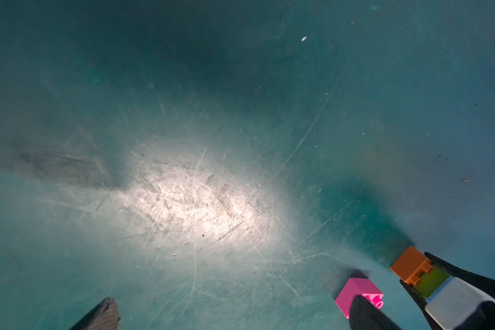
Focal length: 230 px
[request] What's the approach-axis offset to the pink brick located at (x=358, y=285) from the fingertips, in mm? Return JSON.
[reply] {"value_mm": 90}
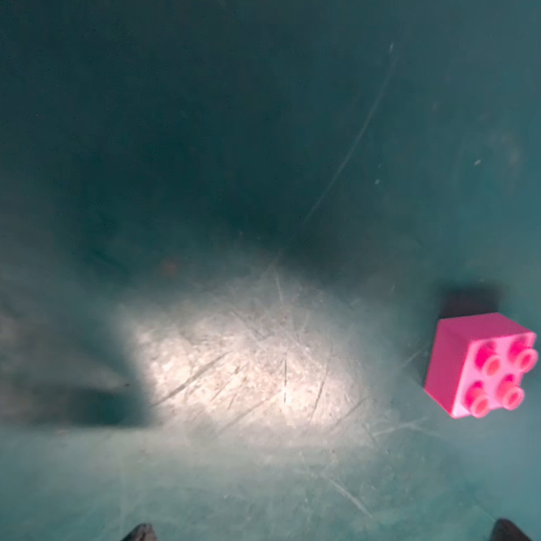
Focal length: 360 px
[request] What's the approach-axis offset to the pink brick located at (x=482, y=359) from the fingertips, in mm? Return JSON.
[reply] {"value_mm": 47}
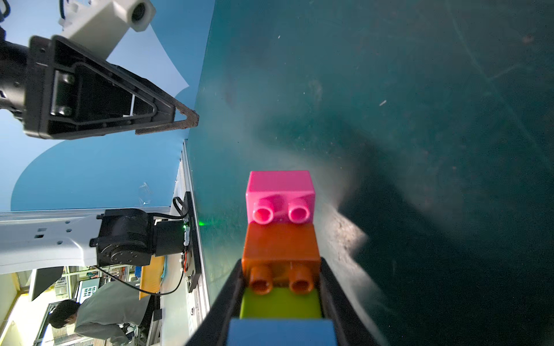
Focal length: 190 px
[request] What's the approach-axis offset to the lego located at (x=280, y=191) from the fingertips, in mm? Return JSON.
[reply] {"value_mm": 13}
